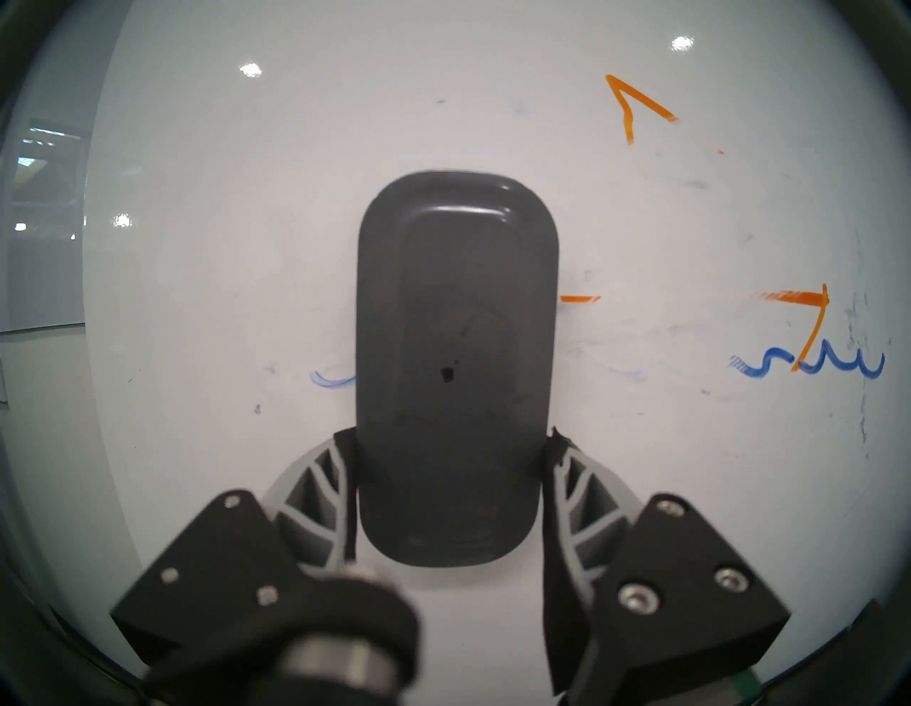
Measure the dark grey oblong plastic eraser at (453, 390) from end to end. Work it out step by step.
Physical size: about 12.4 cm
Opposite edges: (448, 566), (460, 171)
Size in pixels = sqrt((460 - 448)^2 + (566 - 171)^2) = 395 px
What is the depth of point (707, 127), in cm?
10.7
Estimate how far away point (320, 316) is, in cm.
13.0
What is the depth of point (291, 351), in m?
0.133
